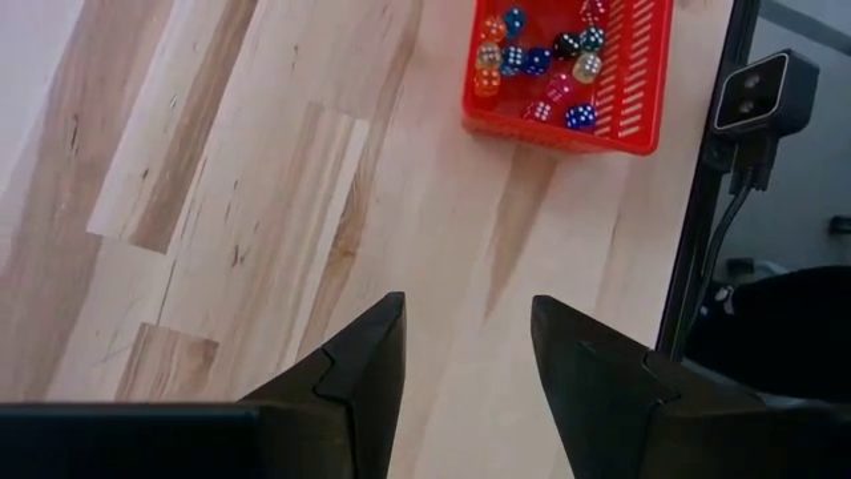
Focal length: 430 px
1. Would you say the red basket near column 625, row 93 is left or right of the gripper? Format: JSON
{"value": "right"}
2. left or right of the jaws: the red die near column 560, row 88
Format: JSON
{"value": "right"}
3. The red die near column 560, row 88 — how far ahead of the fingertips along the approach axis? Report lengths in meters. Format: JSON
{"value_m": 0.198}
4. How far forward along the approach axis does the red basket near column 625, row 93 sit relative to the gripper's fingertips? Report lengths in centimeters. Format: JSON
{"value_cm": 18.4}
